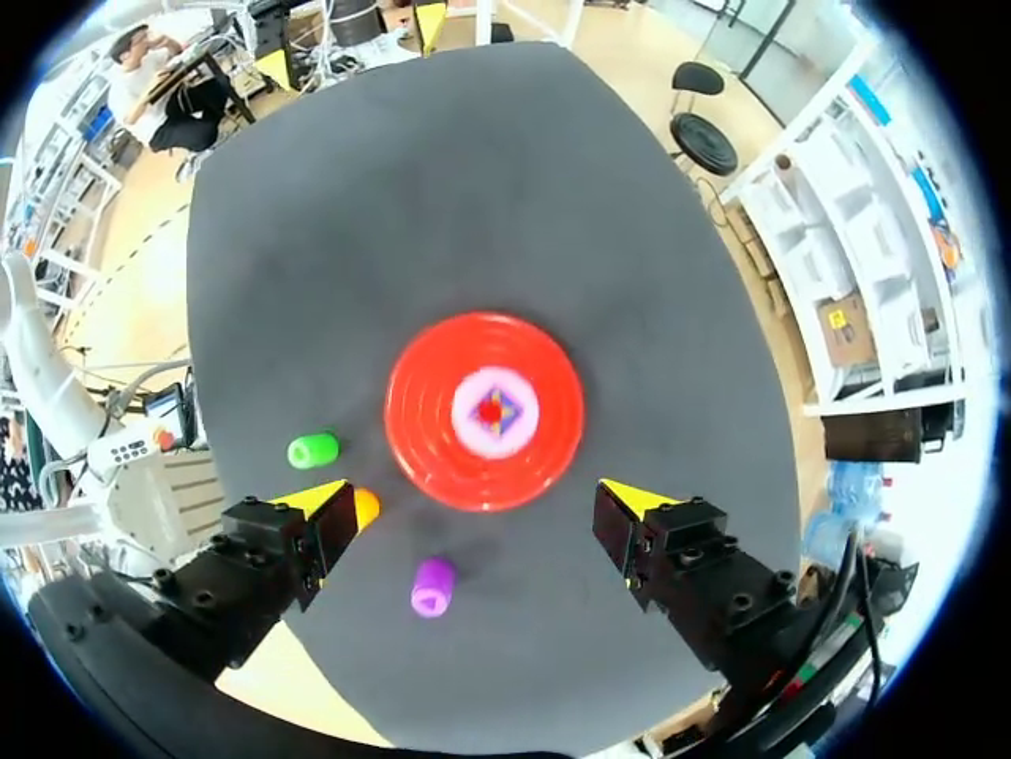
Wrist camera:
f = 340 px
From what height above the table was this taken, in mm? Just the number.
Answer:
297
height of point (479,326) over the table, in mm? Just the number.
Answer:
21
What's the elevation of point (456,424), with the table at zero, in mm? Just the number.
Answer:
24
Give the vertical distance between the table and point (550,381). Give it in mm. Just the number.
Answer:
23
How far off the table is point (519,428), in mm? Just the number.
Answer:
24
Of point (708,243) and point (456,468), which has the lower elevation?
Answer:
point (708,243)
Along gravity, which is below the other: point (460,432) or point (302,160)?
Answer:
point (302,160)
